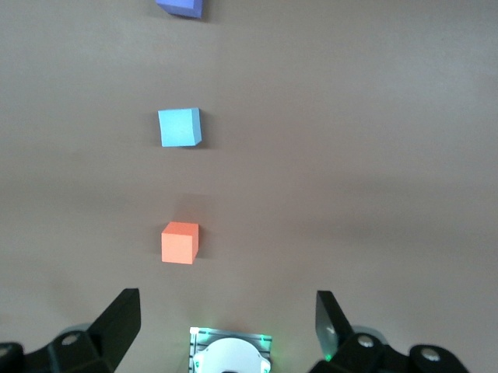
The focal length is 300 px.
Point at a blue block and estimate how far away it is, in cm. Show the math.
Pixel: (179, 123)
Edges: (160, 129), (200, 126)
Size in pixels = √((200 - 160)² + (129 - 126)²) = 40 px
True size ≈ 7.1 cm
Distance = focal length · true size / size in pixels = 300 · 7.1 / 40 = 53.2 cm
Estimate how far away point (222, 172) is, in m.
0.600
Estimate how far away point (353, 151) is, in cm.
57.8
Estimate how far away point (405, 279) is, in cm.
65.5
